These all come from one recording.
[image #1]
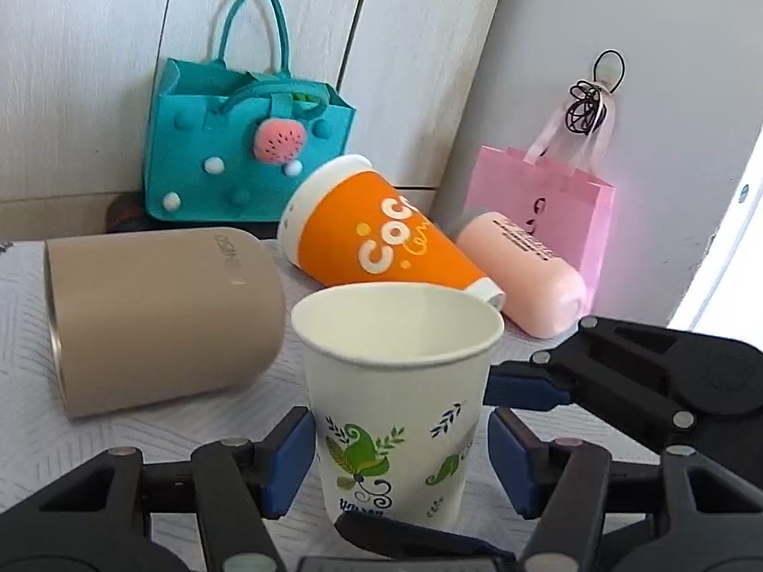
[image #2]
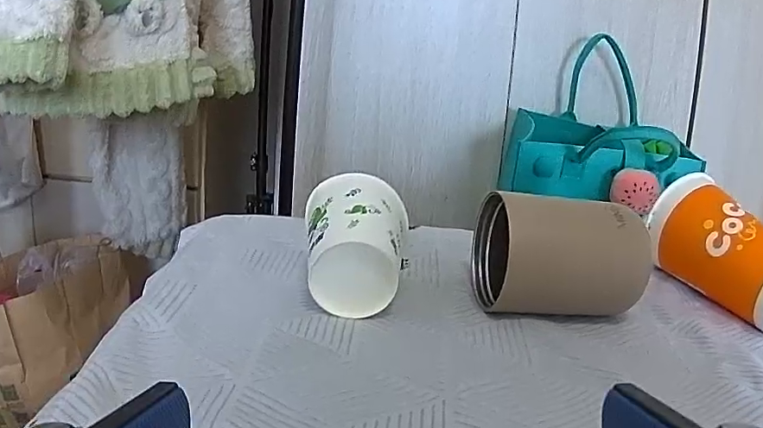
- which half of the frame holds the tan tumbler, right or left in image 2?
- right
